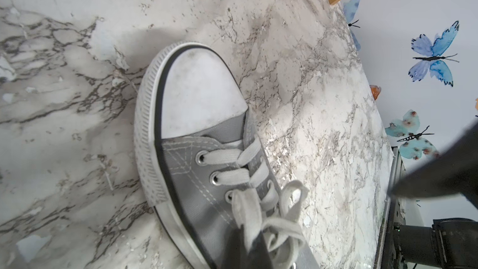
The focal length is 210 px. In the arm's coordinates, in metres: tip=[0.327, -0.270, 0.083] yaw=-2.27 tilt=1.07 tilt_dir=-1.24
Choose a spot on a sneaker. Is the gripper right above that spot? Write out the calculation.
Sneaker: at (212, 190)
Spot straight below the gripper: (194, 232)
Offset right in the image ≈ 0.008 m
Offset up in the image ≈ 0.023 m
Image right, in the arm's axes = (cos(yaw), sin(yaw)) = (cos(-2.27), sin(-2.27)) = (-0.644, -0.765)
Image up, in the arm's axes = (-sin(yaw), cos(yaw)) = (0.765, -0.644)
Move = offset right * image right + offset up * image up = 0.008 * (-0.644, -0.765) + 0.023 * (0.765, -0.644) = (0.012, -0.021) m
Goal = tip + move = (0.327, -0.270) + (0.012, -0.021) = (0.339, -0.291) m
Distance to move = sqrt(0.012^2 + (-0.021)^2) = 0.024 m
Lined up (within 0.02 m)? 0.024 >= 0.02, so no
